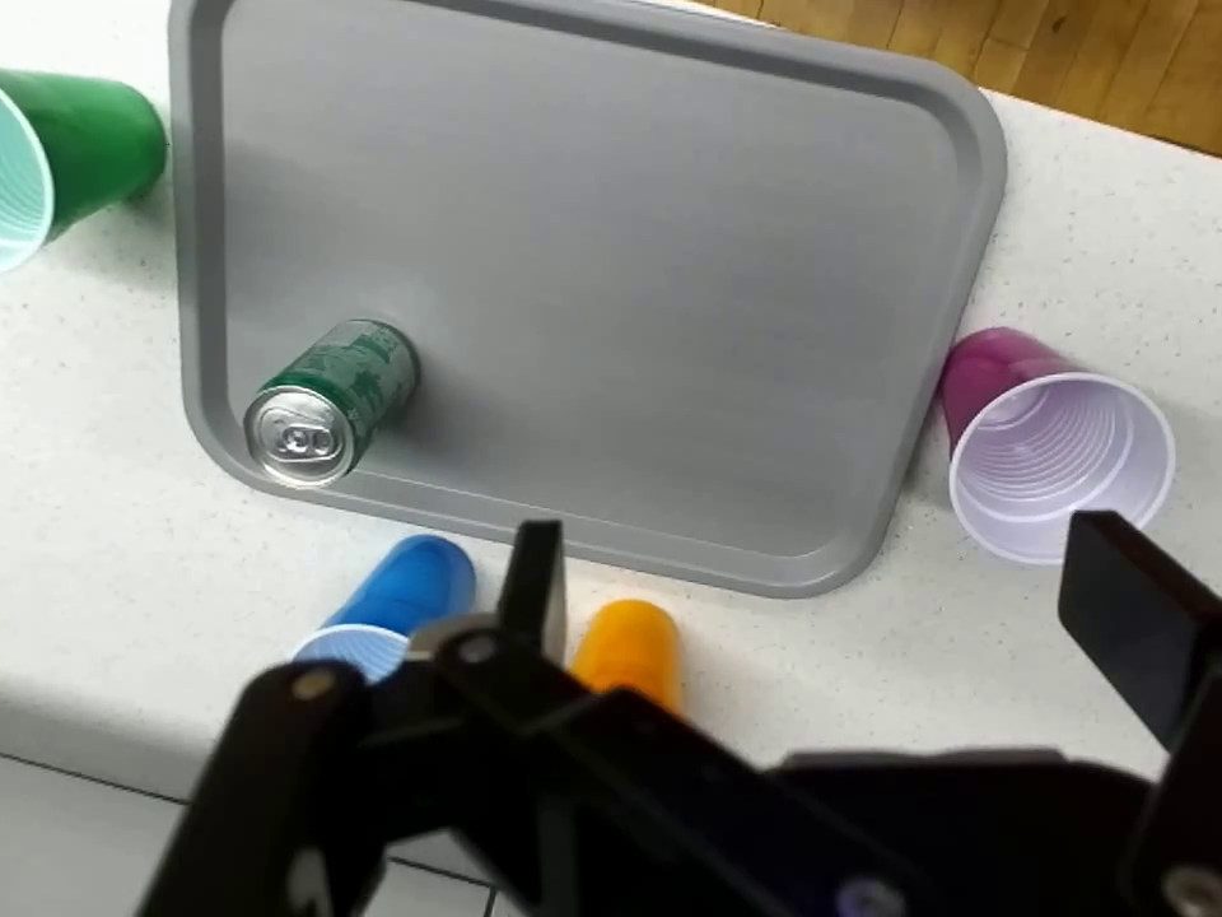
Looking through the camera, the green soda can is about 0.439 m away.
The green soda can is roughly 0.052 m across.
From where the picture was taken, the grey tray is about 0.501 m away.
